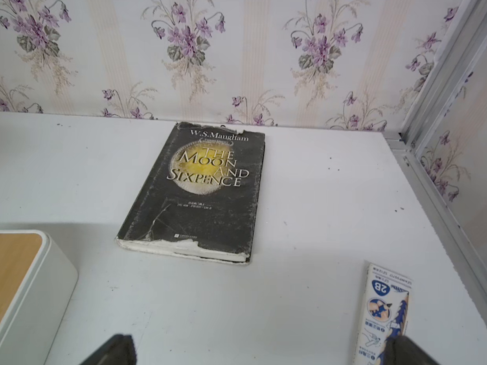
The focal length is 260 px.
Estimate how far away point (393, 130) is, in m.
0.54
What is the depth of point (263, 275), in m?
0.30
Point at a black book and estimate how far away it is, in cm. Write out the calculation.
Pixel: (192, 213)
Edges: (144, 184), (257, 199)
Size in pixels = √((257 - 144)² + (199 - 184)²) = 114 px
Real size ≈ 15.0 cm
Distance from the camera = focal length × real size / size in pixels = 260 × 15.0 / 114 = 34.2 cm
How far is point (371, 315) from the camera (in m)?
0.26
